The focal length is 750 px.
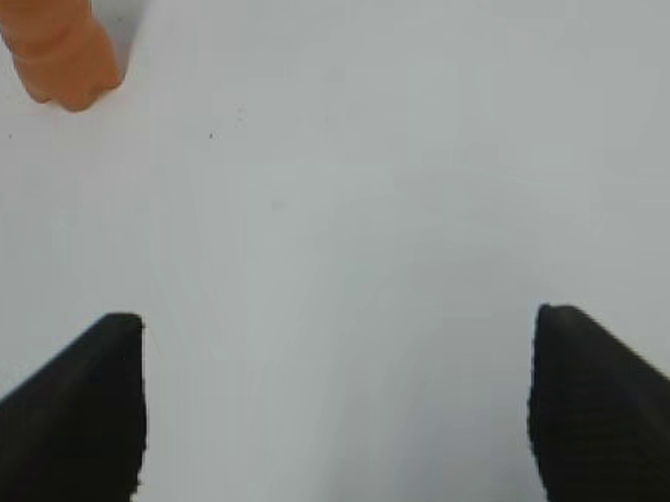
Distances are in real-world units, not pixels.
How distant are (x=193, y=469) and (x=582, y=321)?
0.284m

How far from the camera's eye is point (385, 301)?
1.321ft

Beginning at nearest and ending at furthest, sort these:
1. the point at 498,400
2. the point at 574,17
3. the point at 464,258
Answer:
the point at 498,400, the point at 464,258, the point at 574,17

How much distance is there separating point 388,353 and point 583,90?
0.738 feet

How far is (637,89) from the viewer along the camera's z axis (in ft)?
1.559

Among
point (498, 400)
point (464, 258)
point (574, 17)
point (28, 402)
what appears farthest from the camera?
point (574, 17)

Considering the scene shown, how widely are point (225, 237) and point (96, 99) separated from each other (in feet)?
0.489

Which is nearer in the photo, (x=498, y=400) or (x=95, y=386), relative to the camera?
(x=95, y=386)

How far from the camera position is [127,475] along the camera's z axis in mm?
113

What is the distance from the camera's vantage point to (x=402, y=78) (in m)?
0.494

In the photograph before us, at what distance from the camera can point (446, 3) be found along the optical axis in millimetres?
534

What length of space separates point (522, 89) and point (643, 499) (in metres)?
0.429

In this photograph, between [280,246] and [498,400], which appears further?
[280,246]

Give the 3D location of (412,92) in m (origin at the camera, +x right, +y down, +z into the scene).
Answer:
(0.051, -0.104, 0.486)

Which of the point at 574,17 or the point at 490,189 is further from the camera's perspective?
the point at 574,17

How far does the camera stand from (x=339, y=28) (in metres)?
0.525

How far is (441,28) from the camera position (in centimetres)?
51.9

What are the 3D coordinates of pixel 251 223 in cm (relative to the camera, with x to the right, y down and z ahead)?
(-4.9, -1.6, 43.5)

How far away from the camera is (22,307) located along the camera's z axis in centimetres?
41.4

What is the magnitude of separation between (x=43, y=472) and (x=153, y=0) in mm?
524

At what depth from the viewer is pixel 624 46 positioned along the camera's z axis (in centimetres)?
49.8

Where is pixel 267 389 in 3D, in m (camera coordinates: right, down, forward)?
(-0.033, 0.069, 0.379)

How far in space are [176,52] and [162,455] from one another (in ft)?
0.934
